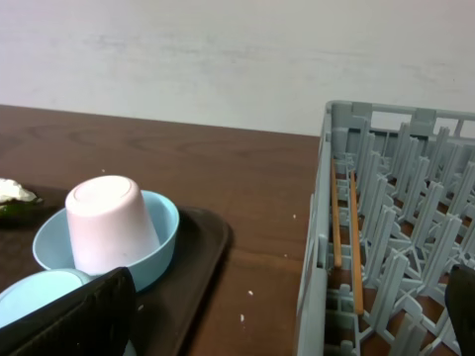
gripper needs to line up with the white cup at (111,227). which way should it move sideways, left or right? left
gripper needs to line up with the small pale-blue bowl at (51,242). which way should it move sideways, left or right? left
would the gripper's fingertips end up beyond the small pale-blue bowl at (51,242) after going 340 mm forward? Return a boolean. true
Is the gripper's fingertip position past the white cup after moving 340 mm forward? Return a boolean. true
